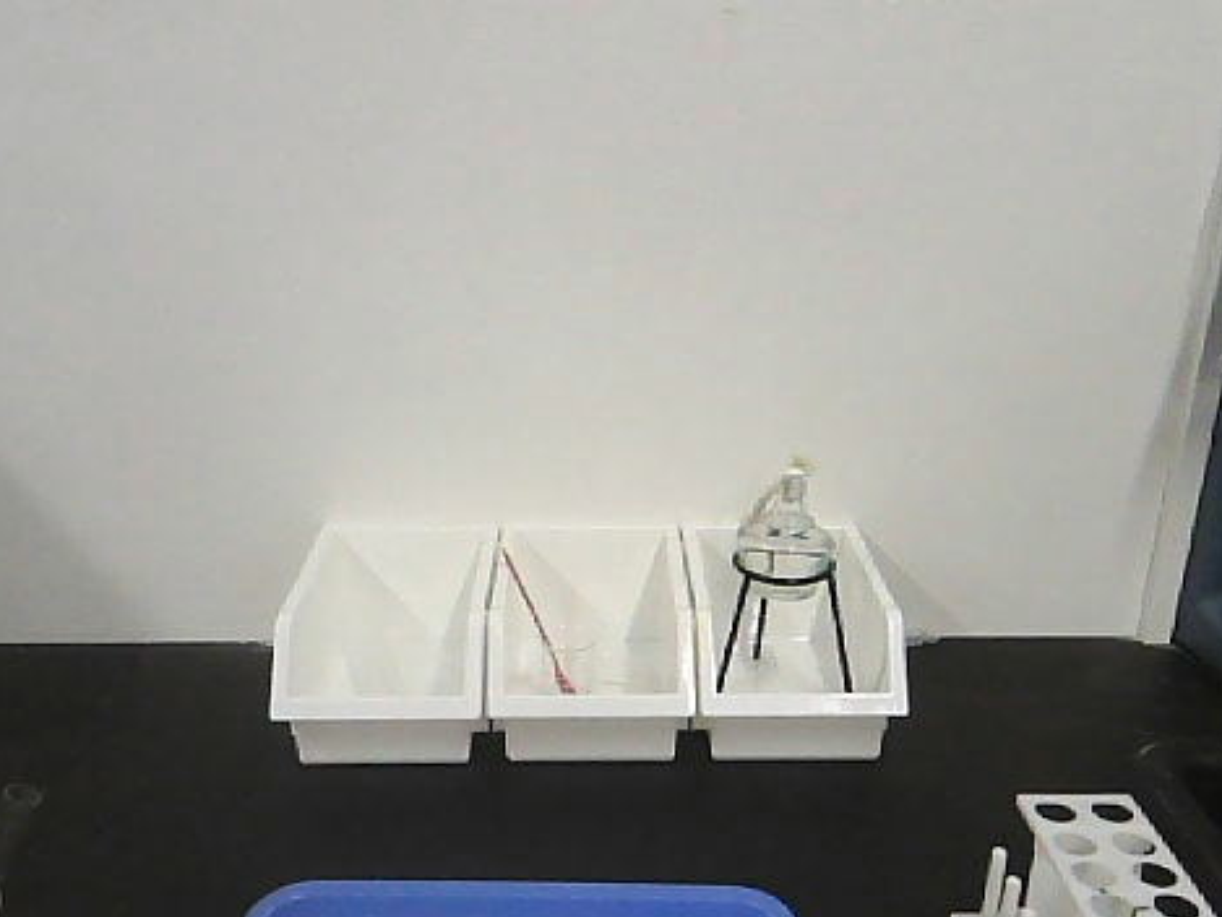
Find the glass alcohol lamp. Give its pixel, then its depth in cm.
(782, 550), 104.1 cm
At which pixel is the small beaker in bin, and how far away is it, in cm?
(561, 663), 106.1 cm
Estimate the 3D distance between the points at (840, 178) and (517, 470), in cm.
35.3
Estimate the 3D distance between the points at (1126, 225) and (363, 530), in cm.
68.0
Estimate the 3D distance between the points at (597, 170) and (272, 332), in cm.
29.6
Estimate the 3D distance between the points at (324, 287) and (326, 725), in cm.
36.1
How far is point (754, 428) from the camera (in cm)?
109.0
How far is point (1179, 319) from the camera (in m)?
1.062
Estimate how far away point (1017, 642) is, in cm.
117.9
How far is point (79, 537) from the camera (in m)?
1.130
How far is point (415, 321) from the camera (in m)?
1.052
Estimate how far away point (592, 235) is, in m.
1.025
